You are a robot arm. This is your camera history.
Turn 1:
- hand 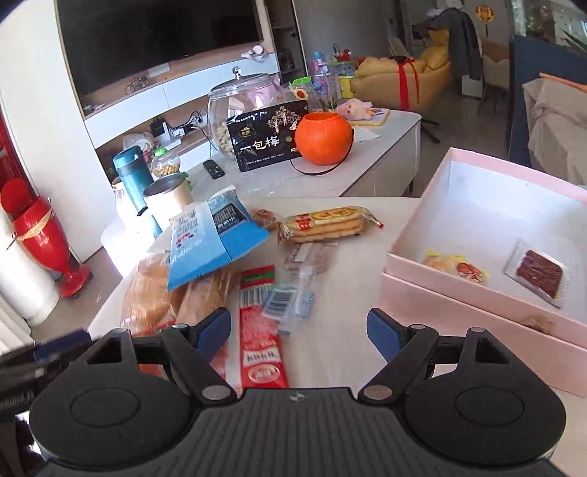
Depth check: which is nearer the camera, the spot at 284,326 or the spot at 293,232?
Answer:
the spot at 284,326
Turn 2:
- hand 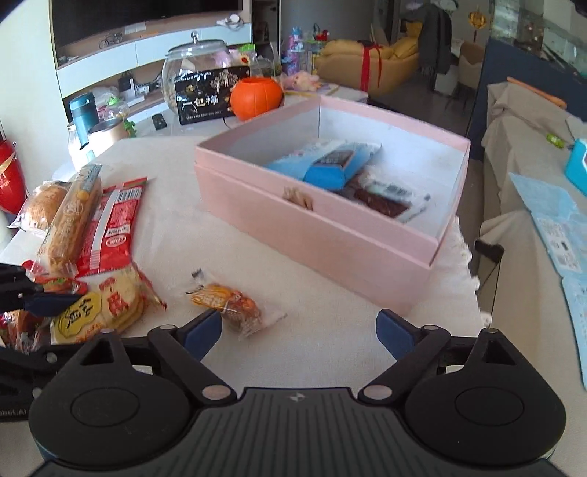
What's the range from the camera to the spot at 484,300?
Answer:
~23.0 inches
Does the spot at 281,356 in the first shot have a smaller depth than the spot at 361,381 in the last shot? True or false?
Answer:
false
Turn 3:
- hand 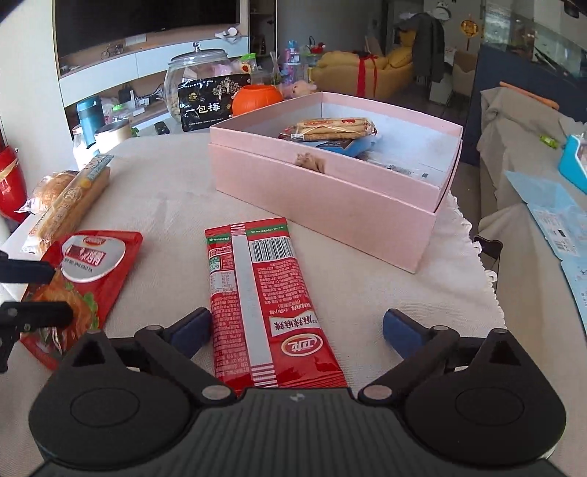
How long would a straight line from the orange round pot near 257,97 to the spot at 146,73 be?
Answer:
~59.3 inches
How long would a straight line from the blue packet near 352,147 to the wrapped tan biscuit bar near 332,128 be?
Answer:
~1.2 inches
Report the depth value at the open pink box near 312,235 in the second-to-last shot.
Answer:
~7.0 inches
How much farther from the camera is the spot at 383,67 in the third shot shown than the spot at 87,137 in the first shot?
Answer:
15.2 inches
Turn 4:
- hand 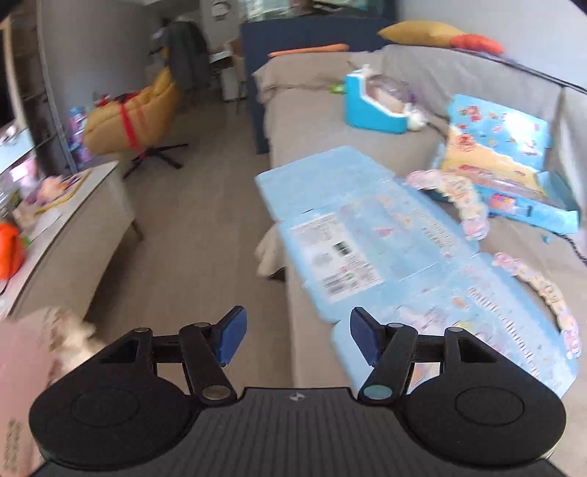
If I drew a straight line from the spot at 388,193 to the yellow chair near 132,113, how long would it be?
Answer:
~63.5 inches
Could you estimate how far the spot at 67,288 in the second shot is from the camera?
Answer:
~6.7 inches
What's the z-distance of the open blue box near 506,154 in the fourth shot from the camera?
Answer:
~19.0 inches
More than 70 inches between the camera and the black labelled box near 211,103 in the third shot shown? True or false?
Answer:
false
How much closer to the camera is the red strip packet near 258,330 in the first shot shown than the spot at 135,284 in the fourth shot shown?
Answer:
28.7 inches
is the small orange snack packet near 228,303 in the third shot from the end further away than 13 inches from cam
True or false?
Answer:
false
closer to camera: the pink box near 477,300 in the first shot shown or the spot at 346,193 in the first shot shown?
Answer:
the pink box near 477,300 in the first shot shown
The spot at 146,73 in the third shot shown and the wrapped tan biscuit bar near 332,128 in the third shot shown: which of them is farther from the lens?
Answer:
the spot at 146,73 in the third shot shown
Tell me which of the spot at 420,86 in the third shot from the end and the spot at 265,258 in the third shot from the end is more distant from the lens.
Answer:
the spot at 420,86 in the third shot from the end
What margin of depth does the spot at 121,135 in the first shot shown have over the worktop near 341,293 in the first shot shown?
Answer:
~50.4 inches
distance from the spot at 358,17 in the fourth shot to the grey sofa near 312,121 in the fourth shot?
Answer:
~42.1 inches
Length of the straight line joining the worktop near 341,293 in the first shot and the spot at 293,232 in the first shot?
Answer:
~3.0 inches
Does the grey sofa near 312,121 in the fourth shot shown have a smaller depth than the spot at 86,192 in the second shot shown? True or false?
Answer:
false
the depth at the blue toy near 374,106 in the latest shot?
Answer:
~24.0 inches
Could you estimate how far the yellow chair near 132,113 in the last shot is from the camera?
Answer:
~50.7 inches
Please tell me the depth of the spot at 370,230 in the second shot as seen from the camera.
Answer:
~5.8 inches
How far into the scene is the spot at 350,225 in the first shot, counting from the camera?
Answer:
~10.4 inches
